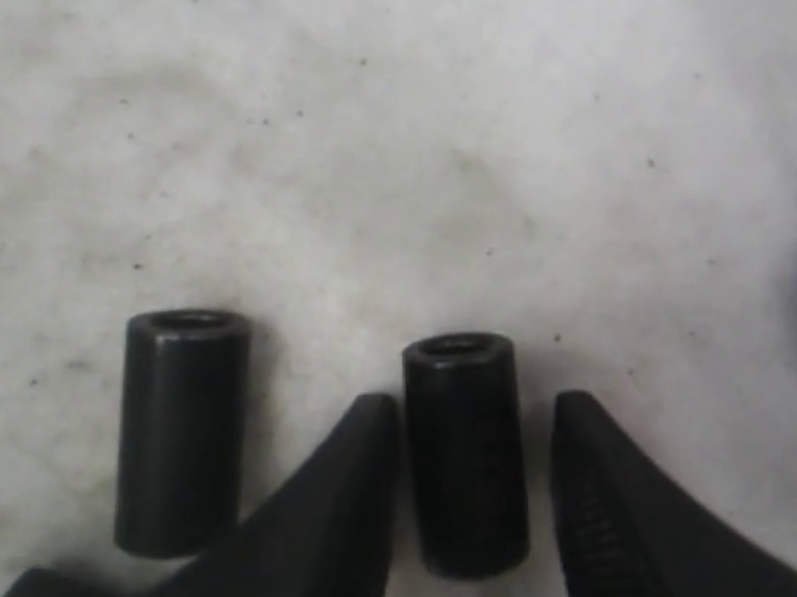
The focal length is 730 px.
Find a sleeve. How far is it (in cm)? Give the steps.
Location: (464, 485)
Edges: (455, 334), (477, 579)
Size in the image = √((477 - 455)² + (579 - 334)²) = 246 px
Actual size ≈ 3.6 cm
Depth = focal length · actual size / size in the image = 730 · 3.6 / 246 = 10.7 cm
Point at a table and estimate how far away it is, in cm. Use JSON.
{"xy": [447, 96], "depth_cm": 11.9}
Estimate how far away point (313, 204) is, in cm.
12.0
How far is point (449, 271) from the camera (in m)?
0.122
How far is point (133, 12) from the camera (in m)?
0.115
